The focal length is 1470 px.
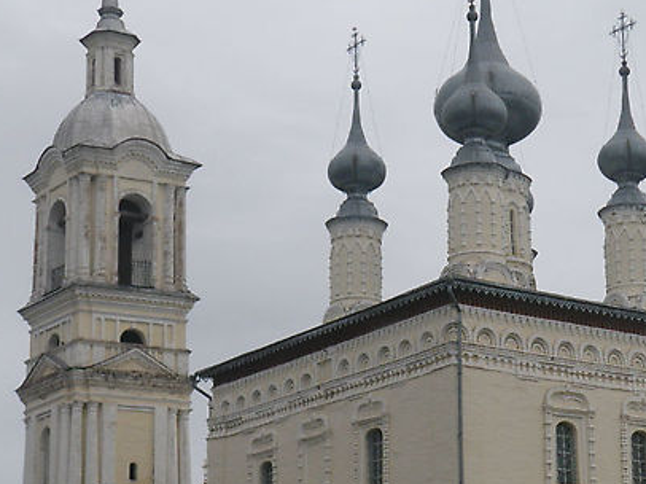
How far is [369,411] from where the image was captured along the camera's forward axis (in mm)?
32569

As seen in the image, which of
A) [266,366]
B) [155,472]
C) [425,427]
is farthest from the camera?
[155,472]

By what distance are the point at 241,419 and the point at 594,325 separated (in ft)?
31.6

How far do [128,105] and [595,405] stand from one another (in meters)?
21.2

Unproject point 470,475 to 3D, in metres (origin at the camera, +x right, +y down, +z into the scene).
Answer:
(2.99, 4.74, 29.70)

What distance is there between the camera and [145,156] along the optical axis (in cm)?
4637

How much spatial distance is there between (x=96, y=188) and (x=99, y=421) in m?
7.07

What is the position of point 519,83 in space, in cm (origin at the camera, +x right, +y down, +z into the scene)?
(498, -401, 3736)

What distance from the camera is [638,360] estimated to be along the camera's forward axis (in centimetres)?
3309

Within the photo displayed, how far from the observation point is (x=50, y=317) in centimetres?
4576

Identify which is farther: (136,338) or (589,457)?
(136,338)

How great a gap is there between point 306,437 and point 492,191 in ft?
23.6

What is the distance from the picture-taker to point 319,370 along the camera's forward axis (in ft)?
114

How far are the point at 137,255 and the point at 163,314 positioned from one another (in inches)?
97.6

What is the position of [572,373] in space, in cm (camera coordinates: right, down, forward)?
(545, 287, 3193)

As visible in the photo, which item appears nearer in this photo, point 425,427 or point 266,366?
point 425,427

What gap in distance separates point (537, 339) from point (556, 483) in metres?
3.11

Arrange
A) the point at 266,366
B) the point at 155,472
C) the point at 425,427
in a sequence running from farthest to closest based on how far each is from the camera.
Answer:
the point at 155,472 > the point at 266,366 > the point at 425,427

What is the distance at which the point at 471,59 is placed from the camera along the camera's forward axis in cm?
3690

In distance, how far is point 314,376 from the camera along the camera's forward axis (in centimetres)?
3481

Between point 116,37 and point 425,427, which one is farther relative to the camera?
point 116,37

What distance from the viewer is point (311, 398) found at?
34.7 metres

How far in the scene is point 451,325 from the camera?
30.6 m
